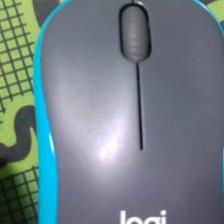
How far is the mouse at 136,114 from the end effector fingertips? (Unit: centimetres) about 3.0 centimetres
